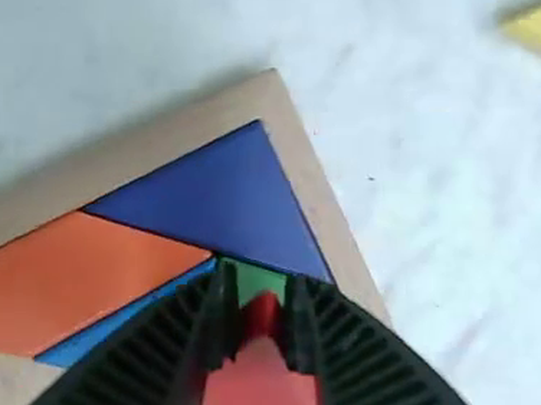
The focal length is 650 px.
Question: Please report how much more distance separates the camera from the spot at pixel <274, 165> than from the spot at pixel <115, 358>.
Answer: ~7.4 cm.

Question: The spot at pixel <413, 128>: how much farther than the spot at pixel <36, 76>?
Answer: ~3.9 cm.

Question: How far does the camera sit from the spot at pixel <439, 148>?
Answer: ~20.0 cm.

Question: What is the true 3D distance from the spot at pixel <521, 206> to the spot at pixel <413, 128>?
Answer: ~4.7 cm.

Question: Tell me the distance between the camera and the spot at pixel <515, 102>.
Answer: ~21.0 cm.

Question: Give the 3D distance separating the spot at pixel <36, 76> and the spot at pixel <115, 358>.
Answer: ~8.5 cm.

